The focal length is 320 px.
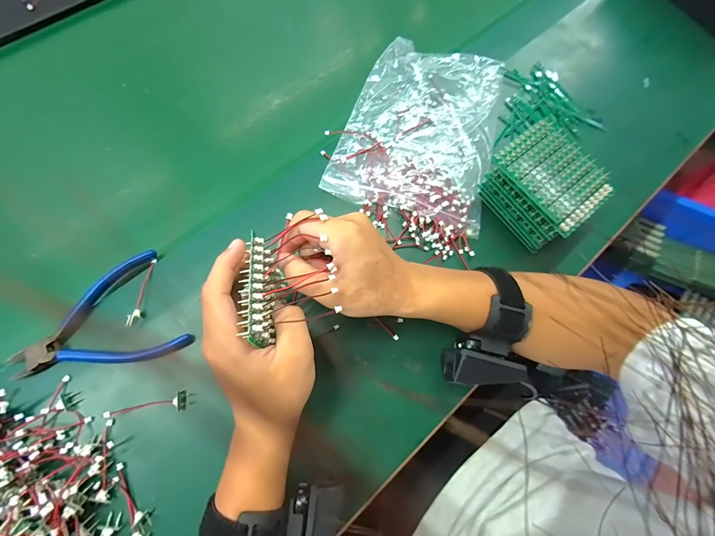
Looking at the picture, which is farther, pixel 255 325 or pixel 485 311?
pixel 485 311

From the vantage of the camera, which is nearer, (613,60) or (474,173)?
(474,173)

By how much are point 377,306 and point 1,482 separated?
0.302m

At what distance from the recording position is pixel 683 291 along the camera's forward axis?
72.4 centimetres

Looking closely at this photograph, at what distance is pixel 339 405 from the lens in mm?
284

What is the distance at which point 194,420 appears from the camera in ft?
0.906

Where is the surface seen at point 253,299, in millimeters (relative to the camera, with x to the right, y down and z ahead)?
(-70, 21, 213)

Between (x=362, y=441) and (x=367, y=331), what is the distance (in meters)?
0.095

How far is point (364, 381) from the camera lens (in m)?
0.295

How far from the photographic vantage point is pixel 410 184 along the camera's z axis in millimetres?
330

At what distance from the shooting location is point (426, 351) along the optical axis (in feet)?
0.994

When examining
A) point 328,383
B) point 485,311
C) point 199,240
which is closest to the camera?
point 485,311

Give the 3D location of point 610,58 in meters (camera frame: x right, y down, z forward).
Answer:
(0.355, -0.293, 0.445)

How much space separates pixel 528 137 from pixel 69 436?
1.629ft

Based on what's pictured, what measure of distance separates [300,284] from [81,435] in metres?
0.232

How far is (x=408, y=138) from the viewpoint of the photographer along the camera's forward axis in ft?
1.216

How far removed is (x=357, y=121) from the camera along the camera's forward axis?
36.8cm

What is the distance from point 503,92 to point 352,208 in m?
0.255

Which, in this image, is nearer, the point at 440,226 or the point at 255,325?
the point at 255,325

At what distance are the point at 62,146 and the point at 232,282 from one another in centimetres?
56.4

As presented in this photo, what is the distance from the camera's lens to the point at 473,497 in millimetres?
390

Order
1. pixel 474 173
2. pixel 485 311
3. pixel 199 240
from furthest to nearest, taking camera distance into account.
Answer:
1. pixel 474 173
2. pixel 199 240
3. pixel 485 311

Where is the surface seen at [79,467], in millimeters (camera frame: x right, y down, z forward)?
(-222, 160, 253)
